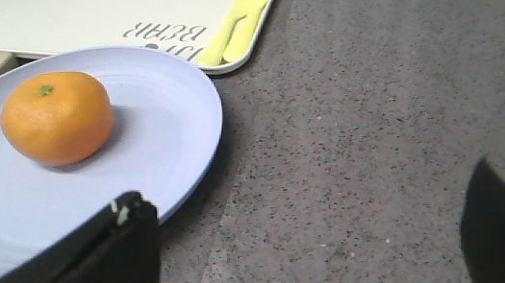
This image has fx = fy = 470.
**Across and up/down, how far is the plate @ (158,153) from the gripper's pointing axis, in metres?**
left by 0.114 m, down by 0.106 m

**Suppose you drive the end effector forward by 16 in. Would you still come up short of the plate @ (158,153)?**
nope

